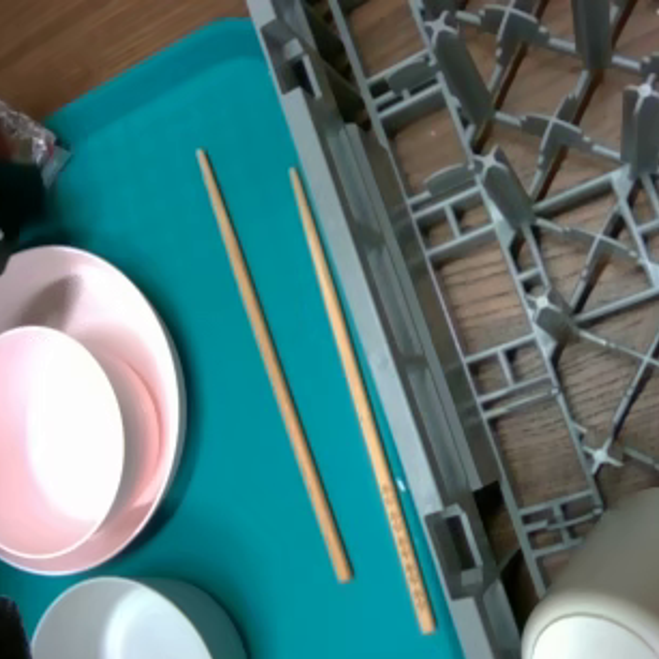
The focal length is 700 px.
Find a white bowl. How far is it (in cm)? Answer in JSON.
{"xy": [35, 426], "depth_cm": 40.7}
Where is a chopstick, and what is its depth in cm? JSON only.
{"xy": [207, 172], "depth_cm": 37.8}
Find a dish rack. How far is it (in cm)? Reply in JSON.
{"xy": [642, 194], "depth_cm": 29.6}
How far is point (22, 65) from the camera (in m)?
0.438
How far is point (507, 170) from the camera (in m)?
0.236
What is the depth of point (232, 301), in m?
0.374
